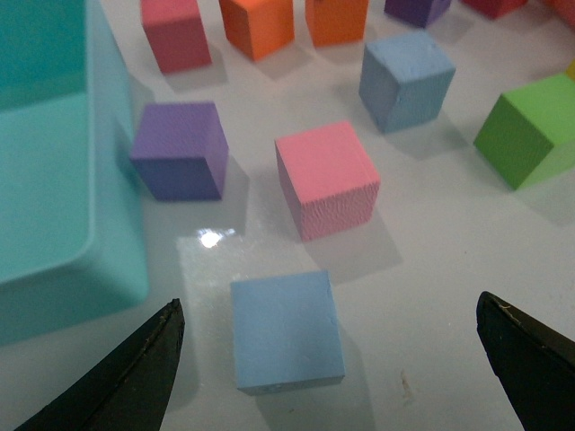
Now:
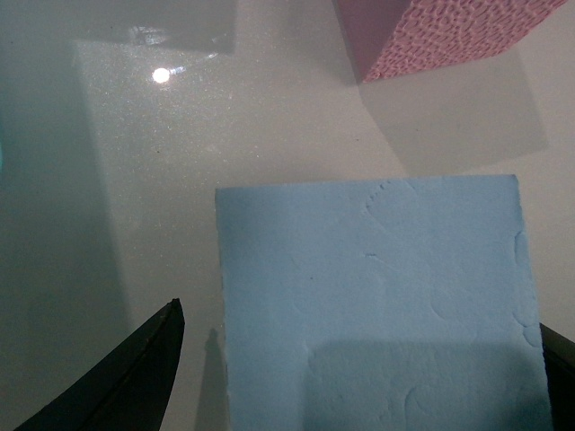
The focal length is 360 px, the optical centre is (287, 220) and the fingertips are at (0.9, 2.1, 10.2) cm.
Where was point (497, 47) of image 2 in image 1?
[361, 217]
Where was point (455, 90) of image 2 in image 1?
[351, 238]
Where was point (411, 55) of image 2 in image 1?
[318, 226]
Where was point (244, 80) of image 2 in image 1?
[249, 245]
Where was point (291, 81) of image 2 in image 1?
[271, 243]
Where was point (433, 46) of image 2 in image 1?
[327, 221]
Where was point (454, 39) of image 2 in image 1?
[334, 218]
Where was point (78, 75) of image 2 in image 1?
[178, 251]
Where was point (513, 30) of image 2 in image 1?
[364, 207]
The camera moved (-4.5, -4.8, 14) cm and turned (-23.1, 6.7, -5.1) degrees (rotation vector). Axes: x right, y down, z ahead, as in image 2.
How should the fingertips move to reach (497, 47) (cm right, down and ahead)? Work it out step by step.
Match in image 1: (361, 217)
Lens distortion: small
Corrected for the turn = (361, 217) rotated by (23.1, -6.7, 5.1) degrees = (329, 70)
Parallax in x = 329 - 497 = -168 px
Pixels from centre = 329 - 287 = 42 px
Depth = (focal length · move right - pixels from centre · move ahead) / parallax = (360 · (-4.5) - 42 · 14) / (-168) = (-1620 - 588) / (-168) = -2208 / (-168) = 13.1 cm
Right of the camera ≈ 7.7 cm
Down from the camera ≈ -6.5 cm
Offset = (right, down, depth) - fingertips = (7.7, -6.5, 13.1) - (0.9, 2.1, 10.2) = (6.8, -8.6, 2.9) cm
Between the fingers? no
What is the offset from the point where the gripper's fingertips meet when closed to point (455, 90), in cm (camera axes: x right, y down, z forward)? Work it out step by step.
Match in image 1: (351, 238)
Lens distortion: small
Corrected for the turn = (351, 238) rotated by (23.1, -6.7, 5.1) degrees = (315, 92)
Parallax in x = 315 - 455 = -140 px
Pixels from centre = 315 - 287 = 28 px
Depth = (focal length · move right - pixels from centre · move ahead) / parallax = (360 · (-4.5) - 28 · 14) / (-140) = (-1620 - 392) / (-140) = -2012 / (-140) = 14.4 cm
Right of the camera = (x - centre x) · depth / focal length = (455 - 287) · 14.4 / 360 = 6.7 cm
Down from the camera = (y - centre y) · depth / focal length = (90 - 220) · 14.4 / 360 = -5.2 cm
Offset = (right, down, depth) - fingertips = (6.7, -5.2, 14.4) - (0.9, 2.1, 10.2) = (5.8, -7.3, 4.2) cm
Between the fingers? no
